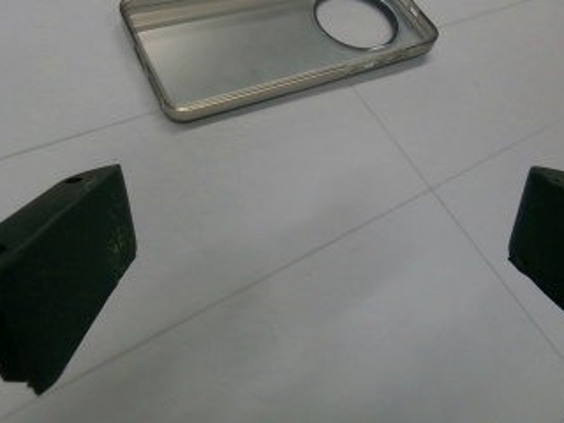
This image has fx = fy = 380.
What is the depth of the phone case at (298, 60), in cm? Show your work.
Actual size ≈ 14.0 cm
Endpoints: (140, 60), (399, 60)
Apparent size = 399 - 140 = 259 px
Depth = focal length · actual size / apparent size = 380 · 14.0 / 259 = 20.5 cm
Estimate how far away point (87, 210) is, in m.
0.07
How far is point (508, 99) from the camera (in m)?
0.23
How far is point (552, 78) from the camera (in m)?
0.25
